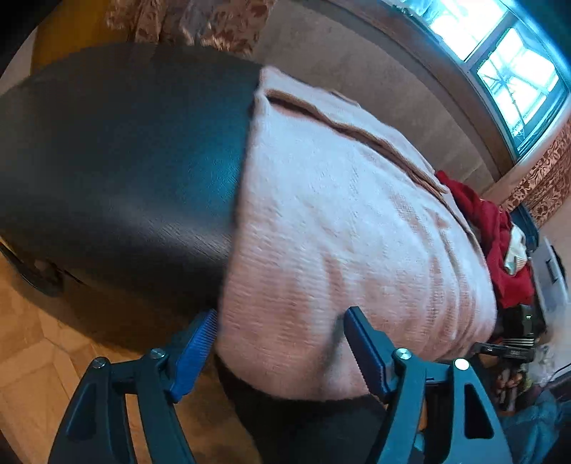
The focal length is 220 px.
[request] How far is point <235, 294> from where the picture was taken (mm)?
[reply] 100 mm.
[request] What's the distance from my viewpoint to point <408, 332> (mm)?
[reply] 142 mm.
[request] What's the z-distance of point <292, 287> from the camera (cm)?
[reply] 10.4 cm.
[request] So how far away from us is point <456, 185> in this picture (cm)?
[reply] 49.4 cm.
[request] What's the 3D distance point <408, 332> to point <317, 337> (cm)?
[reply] 8.9 cm.
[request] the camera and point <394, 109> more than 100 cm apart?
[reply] No.
